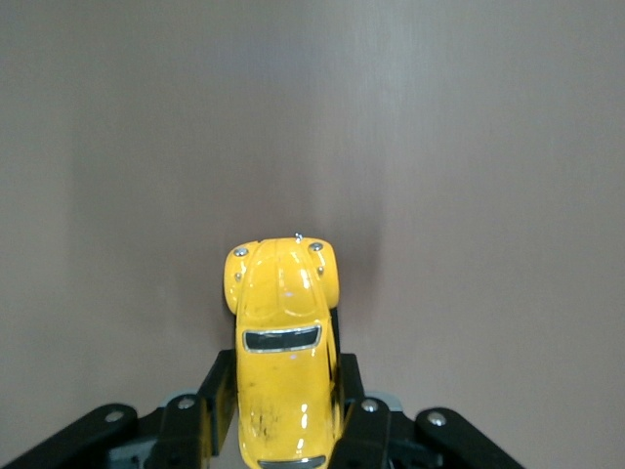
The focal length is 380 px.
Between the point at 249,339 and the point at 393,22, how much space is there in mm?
146

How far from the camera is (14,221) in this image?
0.523ft

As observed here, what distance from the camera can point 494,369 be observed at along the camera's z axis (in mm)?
169

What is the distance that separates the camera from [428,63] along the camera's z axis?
0.17 metres

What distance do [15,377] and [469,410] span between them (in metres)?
0.20

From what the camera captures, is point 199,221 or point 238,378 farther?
point 199,221

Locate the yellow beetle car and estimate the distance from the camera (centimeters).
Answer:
(281,348), 13.4 centimeters

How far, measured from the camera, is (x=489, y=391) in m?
0.17

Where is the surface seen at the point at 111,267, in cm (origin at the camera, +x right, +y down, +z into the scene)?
(-8.7, 1.3, 16.2)

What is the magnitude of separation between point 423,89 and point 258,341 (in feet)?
0.42

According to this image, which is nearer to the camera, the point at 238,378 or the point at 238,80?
the point at 238,378

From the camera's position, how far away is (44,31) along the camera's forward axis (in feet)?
0.52

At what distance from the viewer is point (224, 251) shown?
0.16m

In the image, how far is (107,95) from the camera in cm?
16.0

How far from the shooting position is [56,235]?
16.0 cm

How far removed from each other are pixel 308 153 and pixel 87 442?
125 millimetres

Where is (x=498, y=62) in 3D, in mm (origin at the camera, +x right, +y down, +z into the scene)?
(82, -78, 167)
